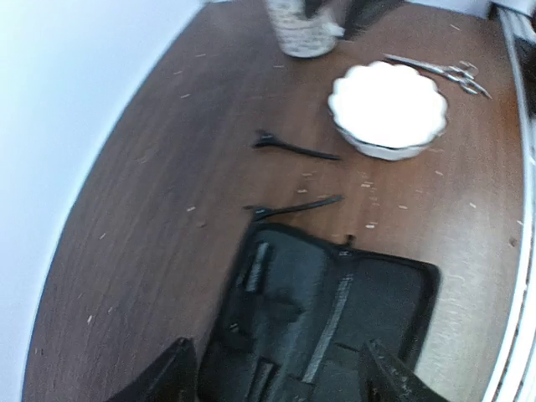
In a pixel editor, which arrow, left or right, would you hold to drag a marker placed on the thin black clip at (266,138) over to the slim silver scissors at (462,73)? right
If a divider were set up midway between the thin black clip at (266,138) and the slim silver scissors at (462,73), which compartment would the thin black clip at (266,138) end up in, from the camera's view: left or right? left
